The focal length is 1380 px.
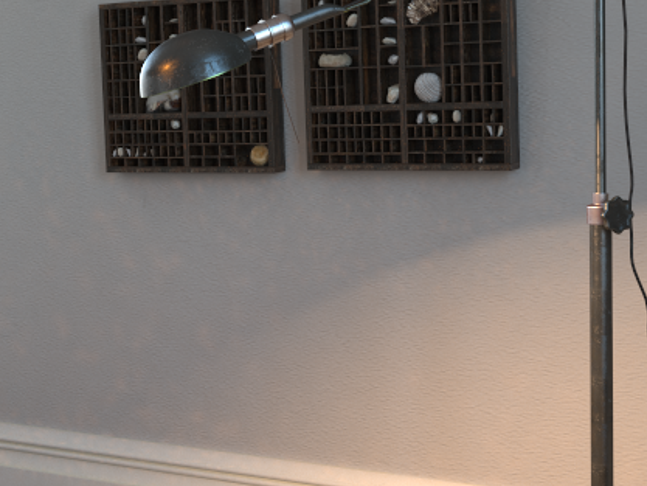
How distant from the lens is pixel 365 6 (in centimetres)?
304

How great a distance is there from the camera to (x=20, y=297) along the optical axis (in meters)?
3.57

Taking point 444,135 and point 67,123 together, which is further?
point 67,123

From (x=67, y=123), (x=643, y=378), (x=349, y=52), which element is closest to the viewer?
(x=643, y=378)

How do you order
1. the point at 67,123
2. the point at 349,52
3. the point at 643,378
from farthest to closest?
the point at 67,123
the point at 349,52
the point at 643,378

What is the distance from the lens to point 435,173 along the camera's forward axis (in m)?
3.05

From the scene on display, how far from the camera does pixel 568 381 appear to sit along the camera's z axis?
296cm

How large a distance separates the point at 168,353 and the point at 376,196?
68 cm

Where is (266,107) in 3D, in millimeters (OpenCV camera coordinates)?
(-132, -312, 3179)

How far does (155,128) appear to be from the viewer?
330 cm

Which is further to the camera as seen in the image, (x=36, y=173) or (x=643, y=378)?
(x=36, y=173)

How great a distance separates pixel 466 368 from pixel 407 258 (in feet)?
0.88

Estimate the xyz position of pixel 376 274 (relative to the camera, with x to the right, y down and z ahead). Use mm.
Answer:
(115, 68, 3130)

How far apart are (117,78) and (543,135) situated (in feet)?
3.43

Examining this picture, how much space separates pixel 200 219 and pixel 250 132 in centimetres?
28

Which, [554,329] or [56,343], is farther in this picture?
[56,343]

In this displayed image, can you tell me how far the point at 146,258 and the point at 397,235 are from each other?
668 millimetres

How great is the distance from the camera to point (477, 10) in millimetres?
2940

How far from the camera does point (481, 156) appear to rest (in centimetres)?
299

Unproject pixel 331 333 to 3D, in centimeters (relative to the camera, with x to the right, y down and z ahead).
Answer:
(2, 20, 319)

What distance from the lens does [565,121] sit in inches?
115

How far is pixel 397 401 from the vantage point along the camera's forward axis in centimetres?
313

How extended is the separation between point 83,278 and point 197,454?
0.53 meters
